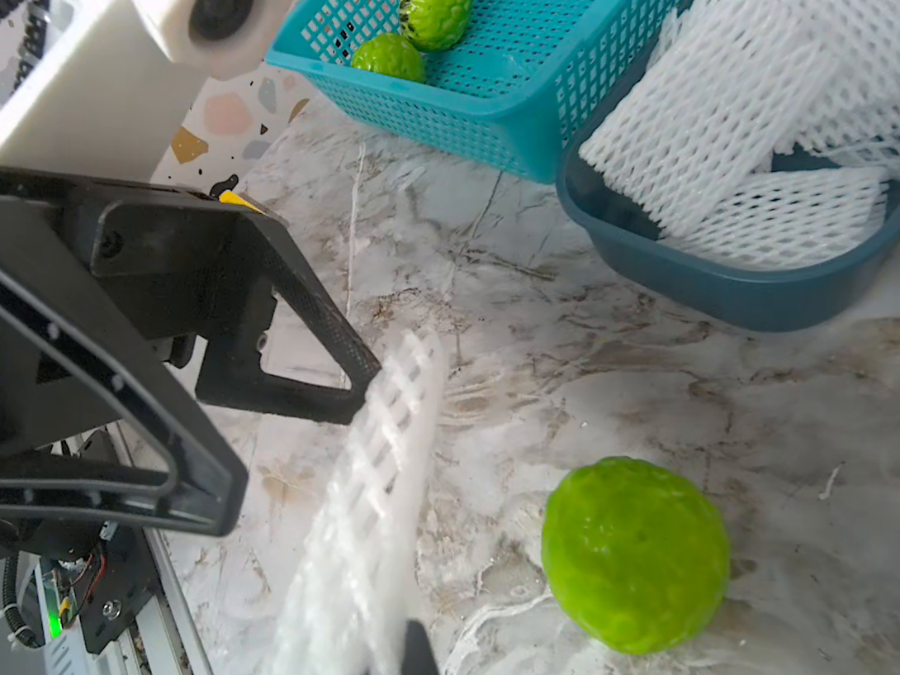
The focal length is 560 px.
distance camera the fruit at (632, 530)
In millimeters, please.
214 millimeters
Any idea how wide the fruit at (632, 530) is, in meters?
0.072 meters
